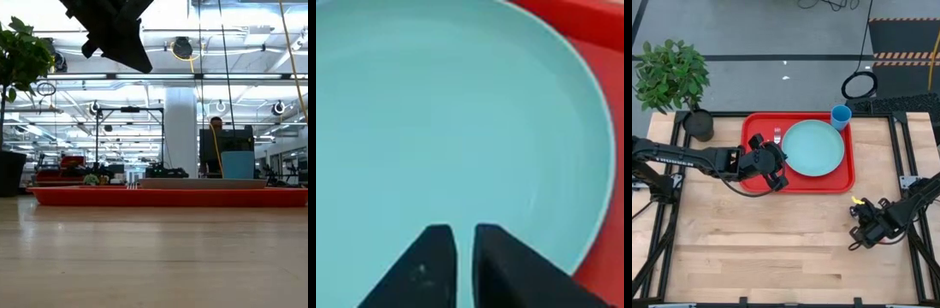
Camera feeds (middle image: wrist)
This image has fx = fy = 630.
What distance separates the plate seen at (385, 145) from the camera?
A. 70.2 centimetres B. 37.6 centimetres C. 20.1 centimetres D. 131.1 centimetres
B. 37.6 centimetres
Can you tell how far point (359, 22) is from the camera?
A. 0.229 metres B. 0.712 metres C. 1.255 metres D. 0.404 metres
D. 0.404 metres
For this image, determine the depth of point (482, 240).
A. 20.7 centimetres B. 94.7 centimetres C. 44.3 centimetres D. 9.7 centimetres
D. 9.7 centimetres
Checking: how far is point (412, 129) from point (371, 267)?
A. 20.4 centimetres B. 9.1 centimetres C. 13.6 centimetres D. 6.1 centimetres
B. 9.1 centimetres
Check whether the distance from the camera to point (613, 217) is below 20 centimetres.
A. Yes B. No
B. No
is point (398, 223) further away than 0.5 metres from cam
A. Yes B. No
B. No
